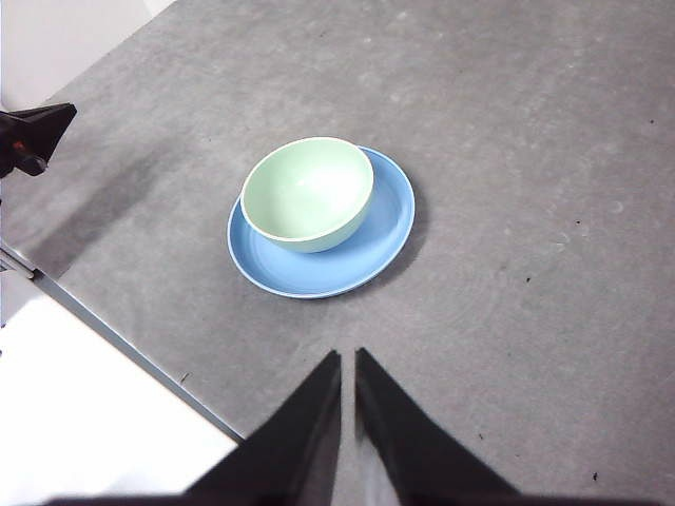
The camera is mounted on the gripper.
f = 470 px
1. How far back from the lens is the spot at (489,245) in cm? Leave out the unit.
46.0
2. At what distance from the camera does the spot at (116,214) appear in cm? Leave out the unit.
58.4
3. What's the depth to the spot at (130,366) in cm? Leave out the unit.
46.7
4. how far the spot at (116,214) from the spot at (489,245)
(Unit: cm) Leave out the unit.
43.9
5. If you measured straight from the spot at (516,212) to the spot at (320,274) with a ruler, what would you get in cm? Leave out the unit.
20.5
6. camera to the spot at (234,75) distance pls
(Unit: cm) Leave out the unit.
69.7
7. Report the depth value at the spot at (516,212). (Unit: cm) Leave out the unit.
47.5
